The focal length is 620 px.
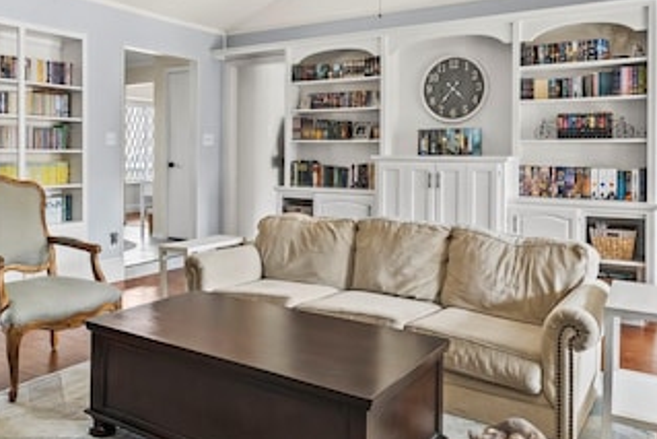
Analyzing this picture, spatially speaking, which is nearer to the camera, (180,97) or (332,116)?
(332,116)

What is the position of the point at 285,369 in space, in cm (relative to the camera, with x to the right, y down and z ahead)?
(-16, 50, 220)

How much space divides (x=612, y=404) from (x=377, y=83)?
3715 millimetres

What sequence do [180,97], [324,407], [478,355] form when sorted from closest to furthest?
[324,407], [478,355], [180,97]

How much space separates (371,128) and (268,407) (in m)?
4.14

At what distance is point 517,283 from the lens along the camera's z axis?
3297 millimetres

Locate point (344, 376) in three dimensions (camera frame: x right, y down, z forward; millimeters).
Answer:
(45, 510, 2165)

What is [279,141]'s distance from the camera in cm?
716

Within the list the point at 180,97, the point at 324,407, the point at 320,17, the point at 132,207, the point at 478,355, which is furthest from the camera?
the point at 132,207

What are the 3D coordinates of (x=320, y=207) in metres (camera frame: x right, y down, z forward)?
(-0.10, -0.14, 6.05)

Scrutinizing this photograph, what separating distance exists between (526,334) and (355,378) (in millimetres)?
1178

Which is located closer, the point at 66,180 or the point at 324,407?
the point at 324,407

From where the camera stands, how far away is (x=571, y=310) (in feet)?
8.78

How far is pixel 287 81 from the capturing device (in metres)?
6.20

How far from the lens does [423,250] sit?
364 cm

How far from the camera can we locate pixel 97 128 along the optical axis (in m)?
5.36

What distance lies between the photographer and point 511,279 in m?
3.32

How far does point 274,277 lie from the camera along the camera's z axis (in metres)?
4.01

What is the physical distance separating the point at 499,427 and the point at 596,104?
3.40 meters

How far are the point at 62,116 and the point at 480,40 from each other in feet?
12.1

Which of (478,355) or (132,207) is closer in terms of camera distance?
(478,355)

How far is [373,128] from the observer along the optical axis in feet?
19.7

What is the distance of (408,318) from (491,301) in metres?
0.46
